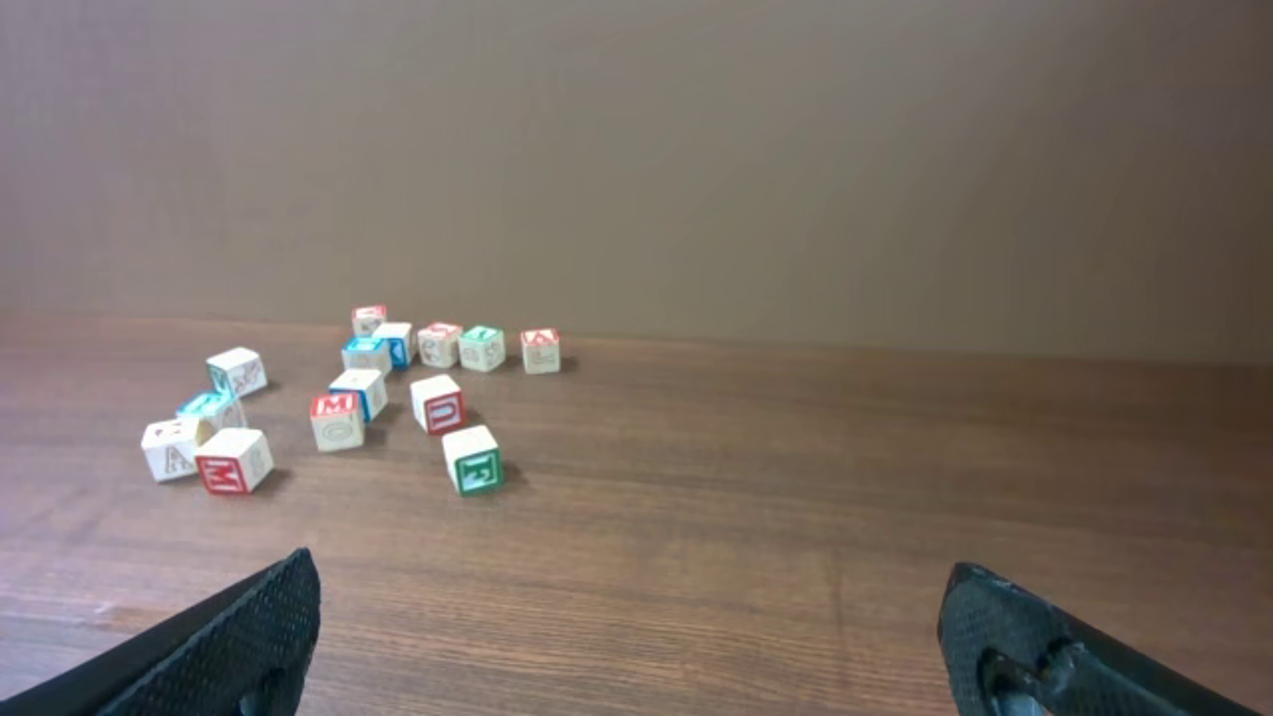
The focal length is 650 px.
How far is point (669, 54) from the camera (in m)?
0.53
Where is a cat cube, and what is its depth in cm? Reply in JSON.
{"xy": [235, 460], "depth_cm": 40.5}
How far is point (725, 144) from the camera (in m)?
0.55
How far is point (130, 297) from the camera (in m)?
0.69
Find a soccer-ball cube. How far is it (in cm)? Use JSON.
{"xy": [333, 408], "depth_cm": 45.8}
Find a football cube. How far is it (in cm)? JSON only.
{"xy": [174, 436], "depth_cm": 42.0}
